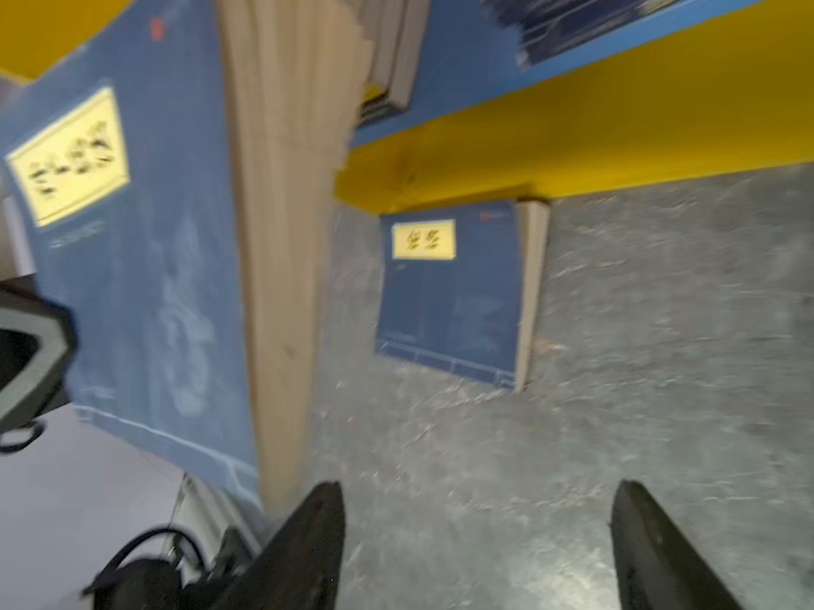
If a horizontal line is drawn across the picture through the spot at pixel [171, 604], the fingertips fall above it.
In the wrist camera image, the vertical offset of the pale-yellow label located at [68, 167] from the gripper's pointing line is 3.0 cm up.
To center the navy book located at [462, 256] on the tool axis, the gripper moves 1.1 cm left and 10.0 cm down.
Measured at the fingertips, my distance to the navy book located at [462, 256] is 30.2 cm.
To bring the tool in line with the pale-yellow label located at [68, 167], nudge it left.
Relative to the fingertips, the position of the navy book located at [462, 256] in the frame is higher.
